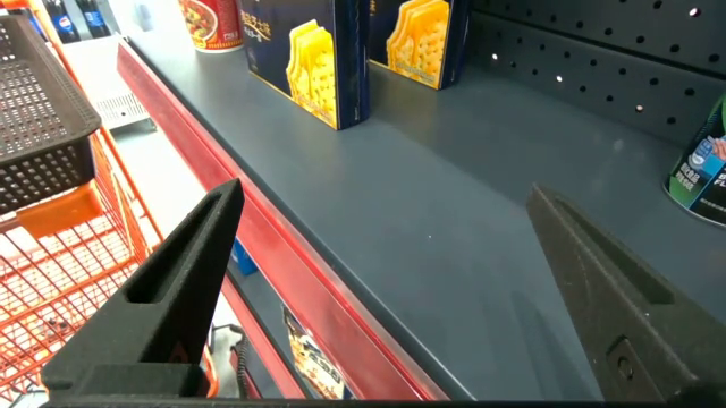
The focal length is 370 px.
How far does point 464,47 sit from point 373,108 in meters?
0.096

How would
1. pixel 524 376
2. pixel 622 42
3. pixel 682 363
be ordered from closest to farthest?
pixel 682 363 → pixel 524 376 → pixel 622 42

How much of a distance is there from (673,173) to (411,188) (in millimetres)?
164

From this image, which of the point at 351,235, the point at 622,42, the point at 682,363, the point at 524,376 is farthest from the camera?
the point at 622,42

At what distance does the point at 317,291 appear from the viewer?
8.23 inches

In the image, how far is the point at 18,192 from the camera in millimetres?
295

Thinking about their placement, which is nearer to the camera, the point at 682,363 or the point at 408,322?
the point at 682,363

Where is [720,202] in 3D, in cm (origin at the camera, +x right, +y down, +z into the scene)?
(20.4, -0.1, 20.8)

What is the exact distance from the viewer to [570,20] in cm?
30.4

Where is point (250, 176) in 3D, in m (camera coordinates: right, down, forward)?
(-0.077, -0.019, 0.265)

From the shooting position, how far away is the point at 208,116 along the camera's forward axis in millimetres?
311

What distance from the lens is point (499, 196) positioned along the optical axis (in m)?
0.241

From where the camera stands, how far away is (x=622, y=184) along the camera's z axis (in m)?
0.249

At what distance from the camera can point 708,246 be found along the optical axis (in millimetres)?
212

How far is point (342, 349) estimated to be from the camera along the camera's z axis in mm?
201

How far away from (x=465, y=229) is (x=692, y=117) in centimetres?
19.9

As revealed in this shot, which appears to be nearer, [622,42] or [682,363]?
[682,363]

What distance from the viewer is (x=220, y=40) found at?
0.396m

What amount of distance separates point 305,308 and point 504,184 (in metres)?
0.152

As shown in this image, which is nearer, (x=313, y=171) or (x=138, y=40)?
(x=313, y=171)

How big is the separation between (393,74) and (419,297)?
242mm

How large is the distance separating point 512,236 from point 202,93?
0.286 metres

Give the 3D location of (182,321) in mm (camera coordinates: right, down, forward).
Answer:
(-38, 26, 81)
